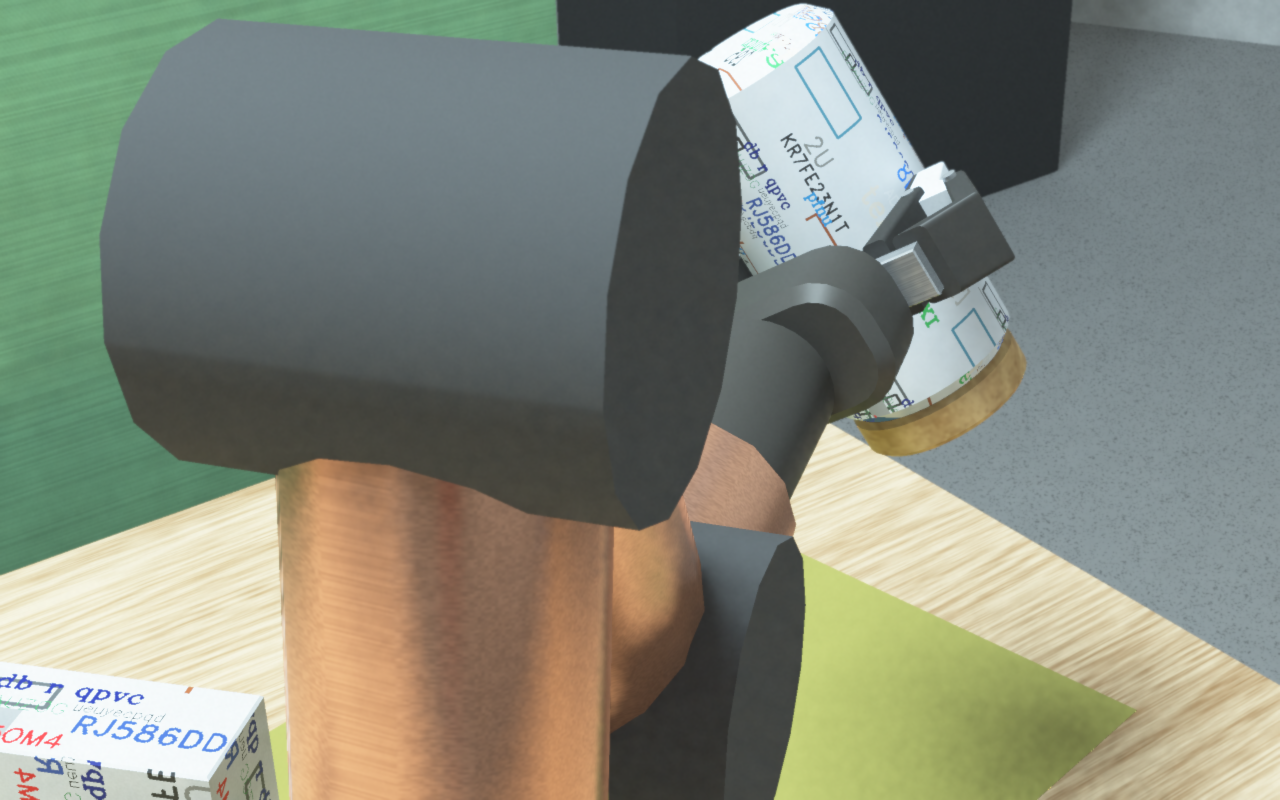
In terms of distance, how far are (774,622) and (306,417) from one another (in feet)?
0.59

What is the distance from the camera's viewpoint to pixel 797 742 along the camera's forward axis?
80.1cm

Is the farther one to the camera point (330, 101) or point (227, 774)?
point (227, 774)

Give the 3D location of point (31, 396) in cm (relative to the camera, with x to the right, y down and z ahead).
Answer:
(-33.5, -0.2, 104.8)

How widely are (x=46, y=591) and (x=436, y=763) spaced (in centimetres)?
64.5

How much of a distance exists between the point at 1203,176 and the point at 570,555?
2.96 m

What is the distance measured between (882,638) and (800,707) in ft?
0.21

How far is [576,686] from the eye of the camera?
0.33 metres

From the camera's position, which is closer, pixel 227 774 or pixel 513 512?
pixel 513 512

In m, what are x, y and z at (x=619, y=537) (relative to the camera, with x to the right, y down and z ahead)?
(-0.004, 0.026, 0.362)

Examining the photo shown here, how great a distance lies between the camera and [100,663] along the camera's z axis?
863mm

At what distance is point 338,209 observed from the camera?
0.29 metres

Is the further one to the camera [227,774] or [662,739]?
[227,774]

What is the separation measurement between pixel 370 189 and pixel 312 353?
27 millimetres

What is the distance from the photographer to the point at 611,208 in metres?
0.28

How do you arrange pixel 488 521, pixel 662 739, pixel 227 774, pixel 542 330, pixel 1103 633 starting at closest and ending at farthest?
1. pixel 542 330
2. pixel 488 521
3. pixel 662 739
4. pixel 227 774
5. pixel 1103 633

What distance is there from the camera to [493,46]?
12.00 inches

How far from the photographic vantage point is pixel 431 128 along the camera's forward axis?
287 mm

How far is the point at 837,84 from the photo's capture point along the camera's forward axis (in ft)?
2.02

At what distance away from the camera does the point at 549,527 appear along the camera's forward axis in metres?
0.31

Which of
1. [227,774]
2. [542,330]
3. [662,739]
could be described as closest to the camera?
[542,330]

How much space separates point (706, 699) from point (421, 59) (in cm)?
17.6

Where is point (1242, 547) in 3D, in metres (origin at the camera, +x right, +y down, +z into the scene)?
(0.680, 0.167, 2.152)
